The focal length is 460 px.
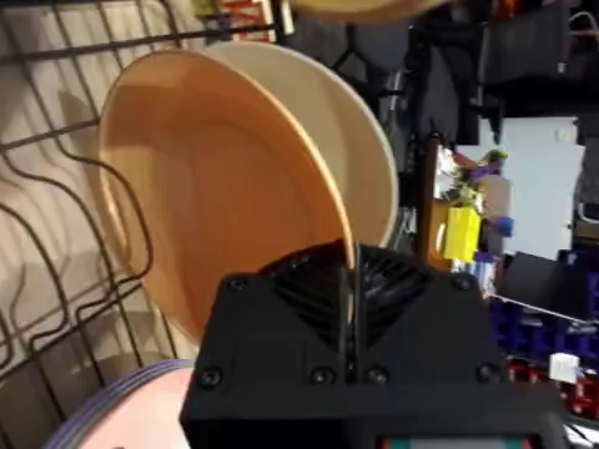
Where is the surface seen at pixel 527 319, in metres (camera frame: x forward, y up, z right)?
(3.363, -0.736, 1.748)

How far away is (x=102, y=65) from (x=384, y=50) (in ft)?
5.680

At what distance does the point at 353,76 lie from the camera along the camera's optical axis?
242.8 cm

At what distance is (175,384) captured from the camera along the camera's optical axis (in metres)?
0.315

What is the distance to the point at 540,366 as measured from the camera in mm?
3308

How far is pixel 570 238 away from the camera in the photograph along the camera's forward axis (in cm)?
310.4

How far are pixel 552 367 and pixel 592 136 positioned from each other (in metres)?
2.191

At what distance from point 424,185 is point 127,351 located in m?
1.146

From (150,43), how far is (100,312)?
187 millimetres

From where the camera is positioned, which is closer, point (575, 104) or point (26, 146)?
point (26, 146)

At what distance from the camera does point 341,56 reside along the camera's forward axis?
218.3cm

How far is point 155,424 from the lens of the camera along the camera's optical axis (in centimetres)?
31.6

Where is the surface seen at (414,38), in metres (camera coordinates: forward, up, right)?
(2.025, 0.851, 0.526)

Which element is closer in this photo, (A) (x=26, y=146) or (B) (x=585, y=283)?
(A) (x=26, y=146)

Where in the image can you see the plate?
(226, 187)

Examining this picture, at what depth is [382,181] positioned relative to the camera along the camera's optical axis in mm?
277

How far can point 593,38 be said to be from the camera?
295.2 centimetres

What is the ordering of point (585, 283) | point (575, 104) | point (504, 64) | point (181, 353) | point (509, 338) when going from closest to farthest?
1. point (181, 353)
2. point (504, 64)
3. point (585, 283)
4. point (575, 104)
5. point (509, 338)
